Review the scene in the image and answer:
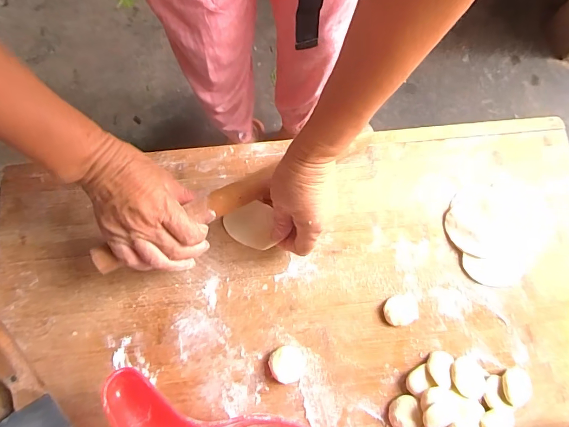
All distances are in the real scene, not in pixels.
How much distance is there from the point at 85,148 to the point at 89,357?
21.3cm

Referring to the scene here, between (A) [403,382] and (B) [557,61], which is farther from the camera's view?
(B) [557,61]

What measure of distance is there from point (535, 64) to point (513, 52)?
0.222 feet

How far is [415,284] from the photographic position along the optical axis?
1.329ft

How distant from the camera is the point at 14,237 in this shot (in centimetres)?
40.8

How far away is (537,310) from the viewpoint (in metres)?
0.402

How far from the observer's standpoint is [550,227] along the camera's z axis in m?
0.414

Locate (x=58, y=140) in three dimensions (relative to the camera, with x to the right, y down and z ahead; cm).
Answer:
(-17.8, -5.7, 29.8)

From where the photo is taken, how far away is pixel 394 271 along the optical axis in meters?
0.407

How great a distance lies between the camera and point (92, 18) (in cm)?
107.2

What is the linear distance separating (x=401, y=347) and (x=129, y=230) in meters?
0.291

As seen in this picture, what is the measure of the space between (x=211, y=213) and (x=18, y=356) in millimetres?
231

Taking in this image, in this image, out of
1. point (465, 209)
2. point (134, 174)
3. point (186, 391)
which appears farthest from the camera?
point (465, 209)

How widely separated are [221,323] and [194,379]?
0.197ft

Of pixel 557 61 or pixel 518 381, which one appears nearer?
pixel 518 381

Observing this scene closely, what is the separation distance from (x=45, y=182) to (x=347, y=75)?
0.351 m

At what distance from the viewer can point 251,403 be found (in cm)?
37.7

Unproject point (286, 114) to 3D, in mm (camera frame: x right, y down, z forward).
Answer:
(5, -217, 828)

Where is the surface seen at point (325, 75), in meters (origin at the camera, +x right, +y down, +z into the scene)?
(0.072, -0.243, 0.666)

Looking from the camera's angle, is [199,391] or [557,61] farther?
[557,61]

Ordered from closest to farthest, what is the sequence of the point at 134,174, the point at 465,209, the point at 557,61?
the point at 134,174, the point at 465,209, the point at 557,61

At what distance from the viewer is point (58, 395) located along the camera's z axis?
1.201 feet

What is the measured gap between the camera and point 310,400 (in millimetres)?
378
